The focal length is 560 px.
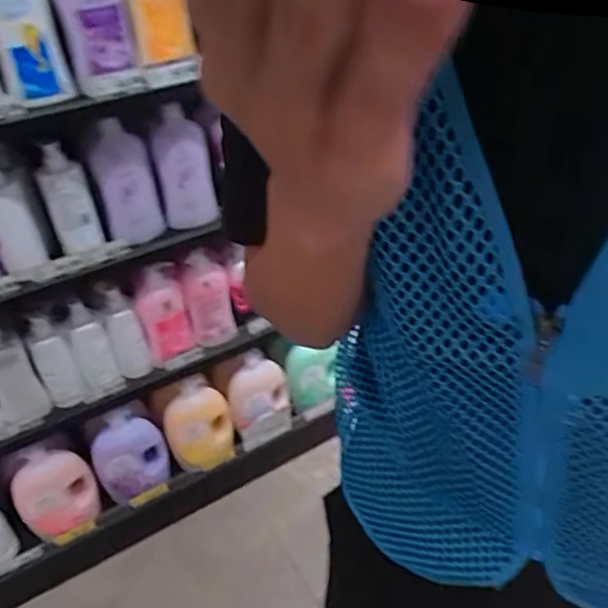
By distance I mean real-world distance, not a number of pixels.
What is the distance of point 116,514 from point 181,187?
857mm

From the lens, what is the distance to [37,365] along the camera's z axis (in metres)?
1.17

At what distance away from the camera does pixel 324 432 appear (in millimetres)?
1639

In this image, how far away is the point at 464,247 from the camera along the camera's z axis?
26.0 centimetres

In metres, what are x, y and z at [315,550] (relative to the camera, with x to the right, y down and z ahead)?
(0.029, 0.639, 1.471)

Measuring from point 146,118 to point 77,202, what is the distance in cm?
20.3

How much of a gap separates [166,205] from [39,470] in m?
0.67

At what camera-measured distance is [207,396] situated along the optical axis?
144.4 cm

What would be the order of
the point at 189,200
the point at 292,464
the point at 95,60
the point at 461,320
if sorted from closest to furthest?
1. the point at 461,320
2. the point at 95,60
3. the point at 189,200
4. the point at 292,464

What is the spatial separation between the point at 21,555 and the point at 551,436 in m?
1.40

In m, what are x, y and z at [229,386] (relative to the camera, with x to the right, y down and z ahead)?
(-0.196, 0.214, 1.472)

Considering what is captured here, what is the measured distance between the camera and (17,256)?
101.6 cm

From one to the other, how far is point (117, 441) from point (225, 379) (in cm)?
30.3

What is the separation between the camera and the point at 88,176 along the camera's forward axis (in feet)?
3.31

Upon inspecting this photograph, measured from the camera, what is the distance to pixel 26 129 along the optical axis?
906 mm

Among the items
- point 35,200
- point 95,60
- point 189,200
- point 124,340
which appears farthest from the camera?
point 124,340

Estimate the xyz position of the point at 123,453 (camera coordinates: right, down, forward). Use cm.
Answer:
(-42.7, 35.3, 133.3)

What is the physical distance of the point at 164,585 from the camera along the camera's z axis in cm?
146.6

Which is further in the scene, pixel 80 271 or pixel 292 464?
pixel 292 464

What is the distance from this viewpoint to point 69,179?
0.99m

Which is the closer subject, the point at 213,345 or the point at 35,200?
the point at 35,200

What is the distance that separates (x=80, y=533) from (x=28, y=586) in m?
0.16

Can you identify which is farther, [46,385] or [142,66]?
[46,385]
